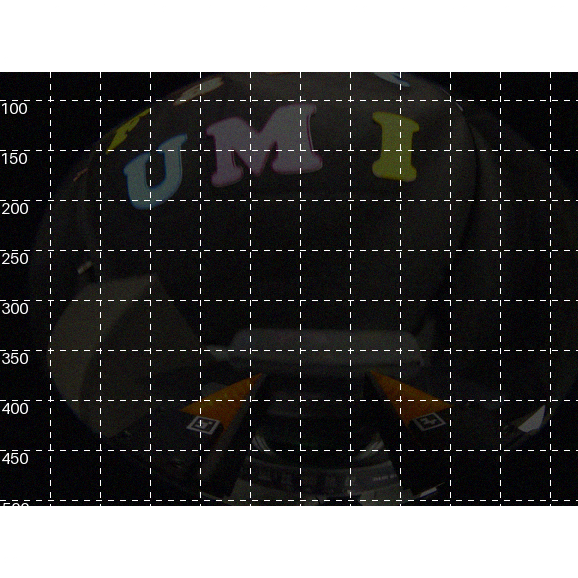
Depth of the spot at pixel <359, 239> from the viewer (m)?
0.504 m.
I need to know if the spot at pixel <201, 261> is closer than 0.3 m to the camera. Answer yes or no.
No.
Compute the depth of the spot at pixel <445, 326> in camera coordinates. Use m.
0.617 m.
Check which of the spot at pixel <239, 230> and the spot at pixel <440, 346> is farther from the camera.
The spot at pixel <440, 346>.
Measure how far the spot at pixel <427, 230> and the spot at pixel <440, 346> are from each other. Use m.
0.586 m.
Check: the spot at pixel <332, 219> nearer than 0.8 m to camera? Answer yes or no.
Yes.
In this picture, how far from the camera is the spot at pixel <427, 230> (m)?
0.438 m.
